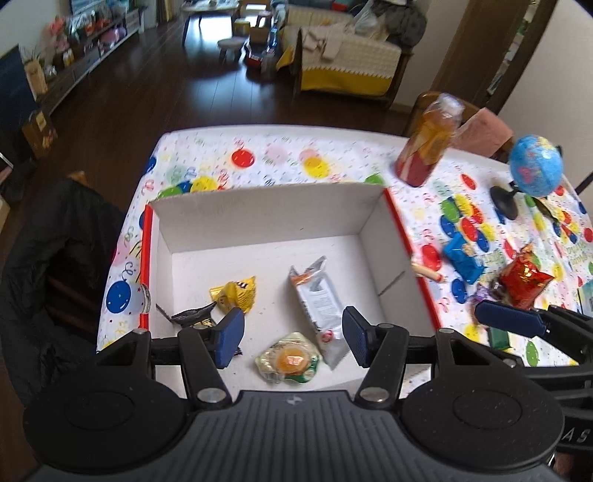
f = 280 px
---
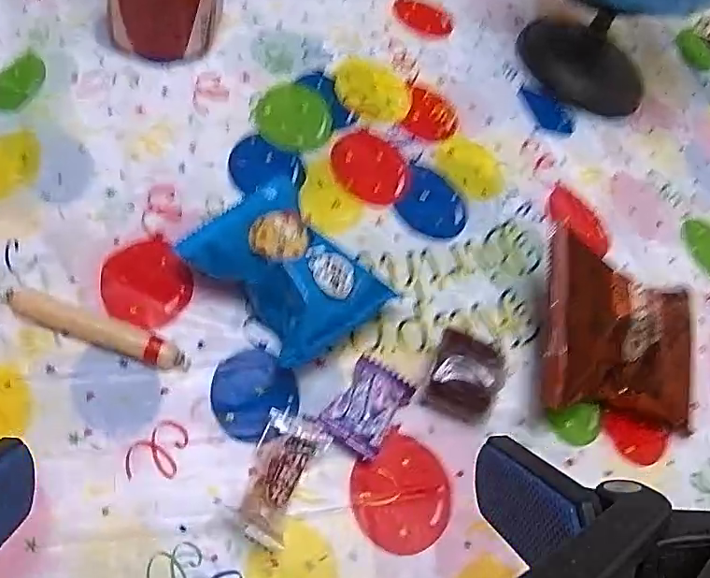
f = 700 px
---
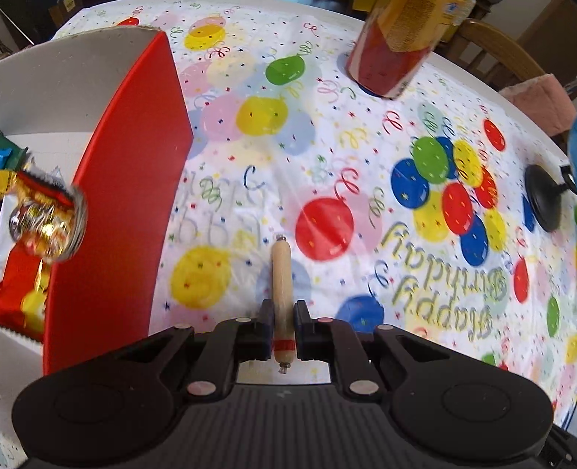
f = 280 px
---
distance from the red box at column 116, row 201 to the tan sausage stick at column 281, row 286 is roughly four inches
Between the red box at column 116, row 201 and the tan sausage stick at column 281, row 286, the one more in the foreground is the red box.
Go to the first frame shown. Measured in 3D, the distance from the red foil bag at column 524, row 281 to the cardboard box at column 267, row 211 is sixteen inches.
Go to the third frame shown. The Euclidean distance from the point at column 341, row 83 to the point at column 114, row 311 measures ten inches.
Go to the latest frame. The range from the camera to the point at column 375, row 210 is eight inches.
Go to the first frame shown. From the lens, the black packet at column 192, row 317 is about eleven inches away.
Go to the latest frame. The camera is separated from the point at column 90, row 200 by three inches.
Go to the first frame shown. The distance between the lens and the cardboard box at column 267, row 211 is thirteen inches.
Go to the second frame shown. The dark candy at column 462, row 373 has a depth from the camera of twelve inches.
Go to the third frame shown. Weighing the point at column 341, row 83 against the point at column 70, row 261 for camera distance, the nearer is the point at column 70, row 261.
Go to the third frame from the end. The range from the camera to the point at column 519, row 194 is twenty-one inches.
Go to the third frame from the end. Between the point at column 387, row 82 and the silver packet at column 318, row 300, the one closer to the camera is the silver packet at column 318, row 300.
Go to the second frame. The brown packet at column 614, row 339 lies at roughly eleven inches from the camera.
